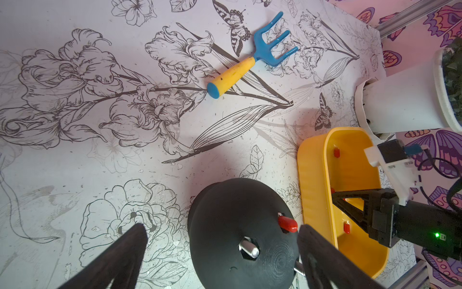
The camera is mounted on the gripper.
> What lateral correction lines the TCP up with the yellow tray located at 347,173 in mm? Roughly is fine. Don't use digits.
two hundred eighty-one millimetres to the right
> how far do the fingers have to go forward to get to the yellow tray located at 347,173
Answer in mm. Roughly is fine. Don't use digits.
two hundred thirty-three millimetres
